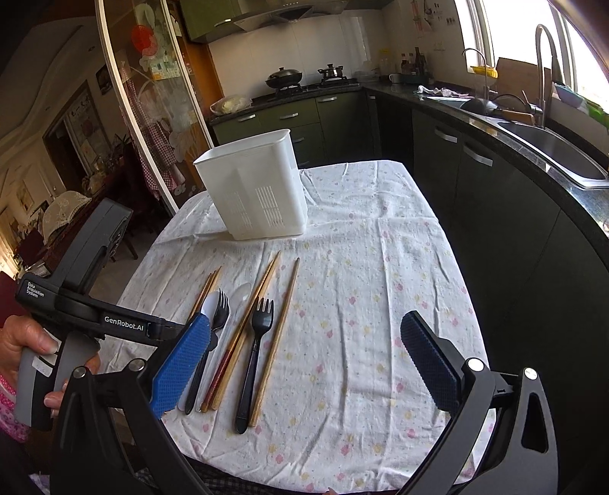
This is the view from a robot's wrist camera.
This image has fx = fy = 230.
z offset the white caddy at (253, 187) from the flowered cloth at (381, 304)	6.6 cm
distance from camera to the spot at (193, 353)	9.0 cm
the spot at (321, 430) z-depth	17.0 cm
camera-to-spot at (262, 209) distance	35.2 cm
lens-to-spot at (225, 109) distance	164.3 cm
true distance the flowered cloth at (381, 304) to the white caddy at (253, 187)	23.3 cm
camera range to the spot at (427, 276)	26.7 cm
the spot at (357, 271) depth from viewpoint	30.1 cm
